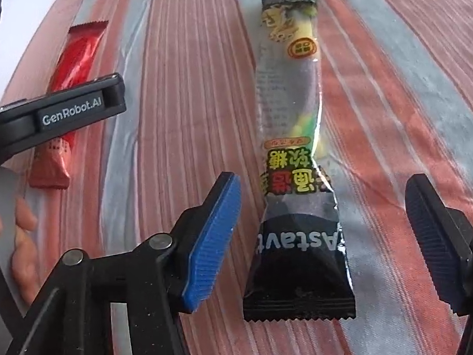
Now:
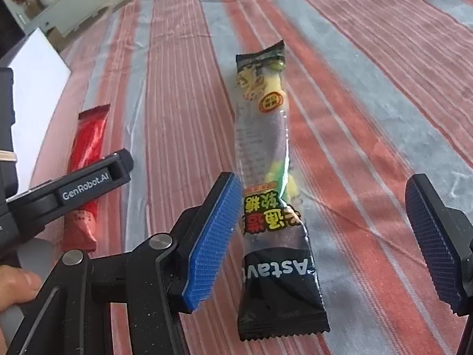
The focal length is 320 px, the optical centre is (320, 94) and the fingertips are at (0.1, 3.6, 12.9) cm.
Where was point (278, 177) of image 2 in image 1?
[308, 132]
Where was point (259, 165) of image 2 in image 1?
[281, 116]
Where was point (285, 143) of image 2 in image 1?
[316, 95]
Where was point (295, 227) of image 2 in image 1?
[324, 193]
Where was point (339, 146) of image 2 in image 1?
[373, 111]
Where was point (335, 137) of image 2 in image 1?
[369, 100]
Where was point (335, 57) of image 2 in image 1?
[372, 16]
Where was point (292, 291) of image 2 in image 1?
[319, 268]
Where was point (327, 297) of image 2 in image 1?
[351, 277]
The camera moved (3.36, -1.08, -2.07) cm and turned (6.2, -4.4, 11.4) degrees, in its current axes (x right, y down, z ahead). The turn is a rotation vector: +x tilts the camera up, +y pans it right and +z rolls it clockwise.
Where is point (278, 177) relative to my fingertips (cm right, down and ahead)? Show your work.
Same point in image 1: (308, 132)
Lens distortion: small
Corrected for the turn = (308, 132) rotated by (-6.2, 4.4, -11.4) degrees = (344, 167)
Disparity in x = 344 - 278 = 66 px
Pixels from centre = 344 - 320 = 24 px
Depth = (focal length * move right - pixels from centre * move ahead) / disparity = (320 * 3.36 - 24 * (-2.07)) / 66 = (1075.2 - (-49.68)) / 66 = 1124.88 / 66 = 17.0 cm
Right of the camera = (x - centre x) * depth / focal length = (278 - 320) * 17.0 / 320 = -2.2 cm
Down from the camera = (y - centre y) * depth / focal length = (177 - 94) * 17.0 / 320 = 4.4 cm
Offset = (right, down, depth) - fingertips = (-2.2, 4.4, 17.0) - (0.1, 3.6, 12.9) = (-2.3, 0.8, 4.1) cm
Is that point where the fingertips would close? no
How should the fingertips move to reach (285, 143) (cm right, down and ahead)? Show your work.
Same point in image 1: (316, 95)
Lens distortion: small
Corrected for the turn = (316, 95) rotated by (-6.2, 4.4, -11.4) degrees = (344, 128)
Disparity in x = 344 - 285 = 59 px
Pixels from centre = 344 - 320 = 24 px
Depth = (focal length * move right - pixels from centre * move ahead) / disparity = (320 * 3.36 - 24 * (-2.07)) / 59 = (1075.2 - (-49.68)) / 59 = 1124.88 / 59 = 19.1 cm
Right of the camera = (x - centre x) * depth / focal length = (285 - 320) * 19.1 / 320 = -2.1 cm
Down from the camera = (y - centre y) * depth / focal length = (143 - 94) * 19.1 / 320 = 2.9 cm
Offset = (right, down, depth) - fingertips = (-2.1, 2.9, 19.1) - (0.1, 3.6, 12.9) = (-2.2, -0.7, 6.2) cm
Is that point where the fingertips would close? no
